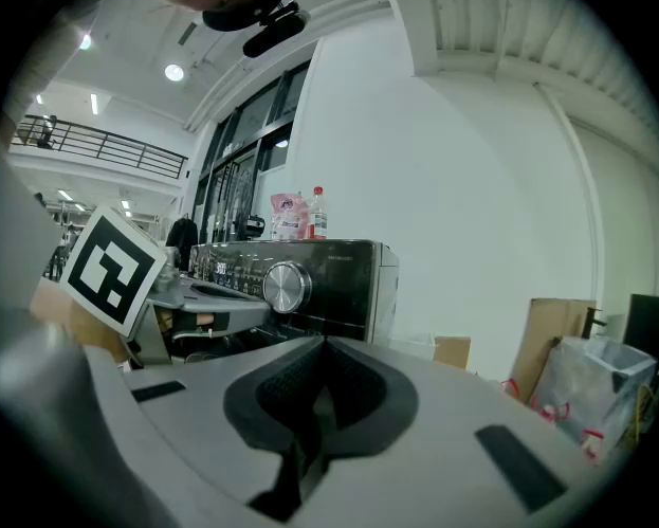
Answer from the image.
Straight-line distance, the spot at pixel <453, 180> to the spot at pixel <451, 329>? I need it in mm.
790 mm
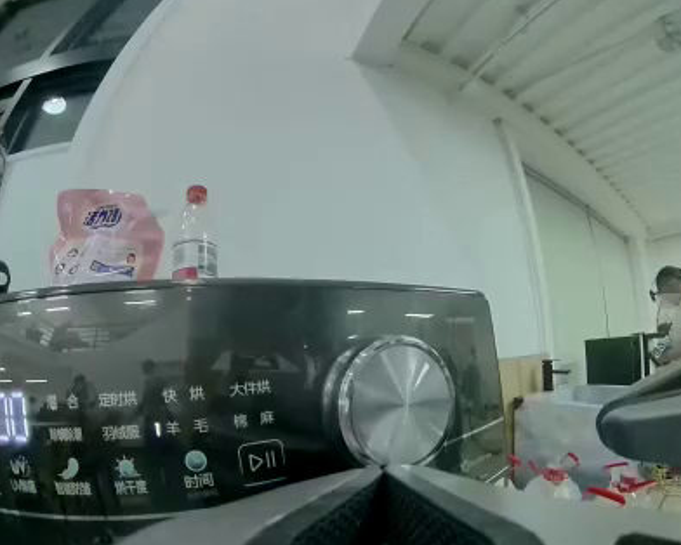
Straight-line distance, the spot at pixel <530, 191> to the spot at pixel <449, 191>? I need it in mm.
1102 mm
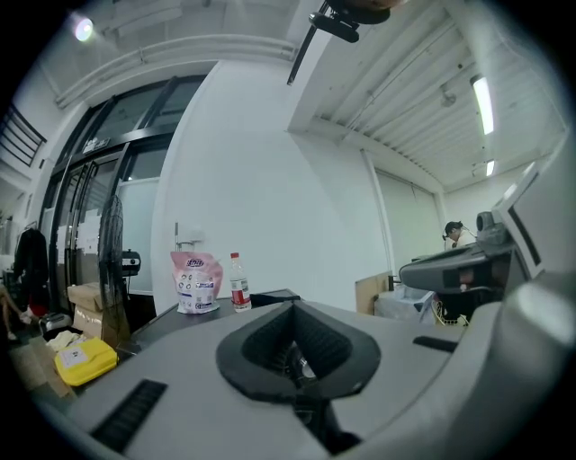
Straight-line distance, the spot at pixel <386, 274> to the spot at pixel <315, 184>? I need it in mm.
1262 mm
